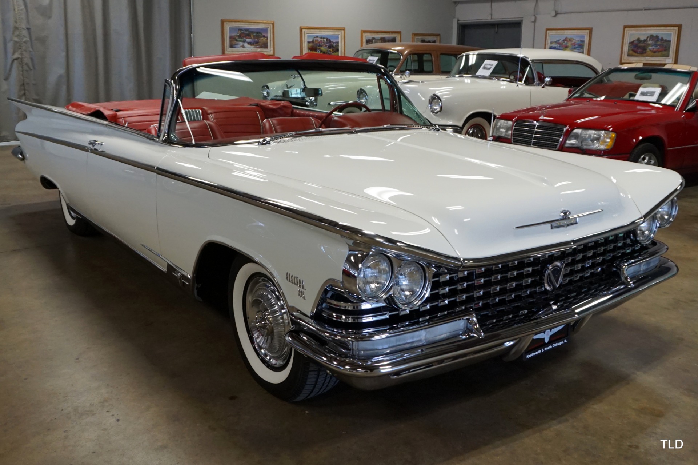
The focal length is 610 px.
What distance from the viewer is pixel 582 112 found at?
566 cm

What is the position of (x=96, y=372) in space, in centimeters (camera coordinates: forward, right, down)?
(261, -107, 59)

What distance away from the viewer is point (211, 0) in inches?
413

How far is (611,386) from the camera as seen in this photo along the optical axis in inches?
99.6

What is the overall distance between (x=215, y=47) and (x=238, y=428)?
377 inches

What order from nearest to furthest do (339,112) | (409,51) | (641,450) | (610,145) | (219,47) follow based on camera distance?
1. (641,450)
2. (339,112)
3. (610,145)
4. (409,51)
5. (219,47)

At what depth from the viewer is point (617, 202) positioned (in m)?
2.35

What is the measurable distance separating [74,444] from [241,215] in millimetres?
974

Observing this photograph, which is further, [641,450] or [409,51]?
[409,51]

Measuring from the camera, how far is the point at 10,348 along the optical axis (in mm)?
2812

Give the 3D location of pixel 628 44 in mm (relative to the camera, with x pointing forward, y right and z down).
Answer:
(10414, 4737, -3177)

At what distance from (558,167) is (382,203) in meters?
0.91

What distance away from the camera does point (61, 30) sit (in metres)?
9.18

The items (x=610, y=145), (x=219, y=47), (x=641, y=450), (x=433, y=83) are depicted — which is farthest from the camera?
(x=219, y=47)

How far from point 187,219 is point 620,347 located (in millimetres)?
2059

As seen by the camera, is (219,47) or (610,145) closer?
(610,145)

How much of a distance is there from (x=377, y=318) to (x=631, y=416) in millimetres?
1149

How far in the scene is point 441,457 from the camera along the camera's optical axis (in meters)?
2.05

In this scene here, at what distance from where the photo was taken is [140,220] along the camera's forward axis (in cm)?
295

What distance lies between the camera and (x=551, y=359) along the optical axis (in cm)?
276

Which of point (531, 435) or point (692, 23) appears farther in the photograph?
point (692, 23)

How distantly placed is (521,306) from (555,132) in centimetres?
381

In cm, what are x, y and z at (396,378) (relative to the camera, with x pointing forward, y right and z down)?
(183, 14, 43)
